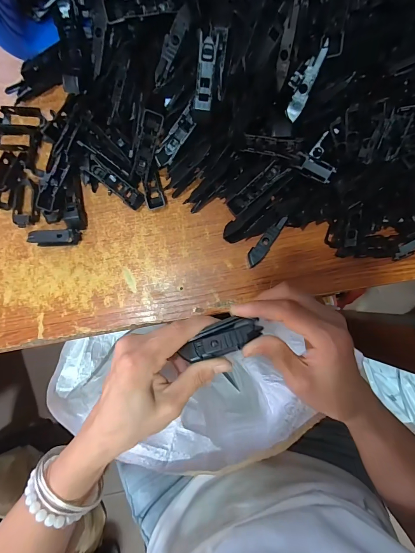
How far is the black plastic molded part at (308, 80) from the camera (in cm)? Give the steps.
Edges: (327, 37), (292, 123)
Real span ≈ 8.2 cm
Span in pixels = sqrt((327 - 292)^2 + (123 - 37)^2) = 93 px
Focal length ≈ 290 px
Distance = focal length * real span / span in pixels = 290 * 8.2 / 93 = 25.6 cm
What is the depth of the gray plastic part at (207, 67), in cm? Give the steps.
Edges: (209, 33), (202, 111)
Real span ≈ 6.7 cm
Span in pixels = sqrt((209 - 202)^2 + (111 - 33)^2) = 78 px
Distance = focal length * real span / span in pixels = 290 * 6.7 / 78 = 24.9 cm
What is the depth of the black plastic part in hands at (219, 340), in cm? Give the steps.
Edges: (181, 358), (258, 319)
Real span ≈ 6.6 cm
Span in pixels = sqrt((258 - 181)^2 + (358 - 319)^2) = 86 px
Distance = focal length * real span / span in pixels = 290 * 6.6 / 86 = 22.3 cm
